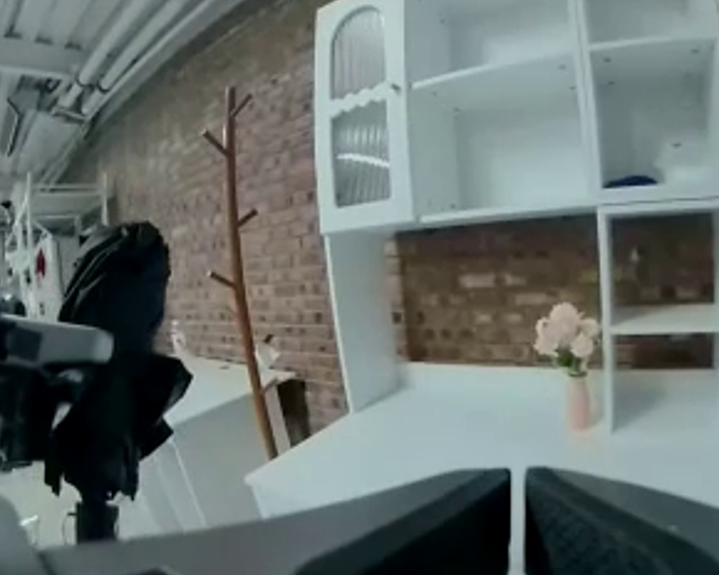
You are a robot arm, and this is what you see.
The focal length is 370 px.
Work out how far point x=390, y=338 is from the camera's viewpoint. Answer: 122.5cm
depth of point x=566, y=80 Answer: 70.1cm
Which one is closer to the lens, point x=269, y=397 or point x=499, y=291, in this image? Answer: Point x=499, y=291
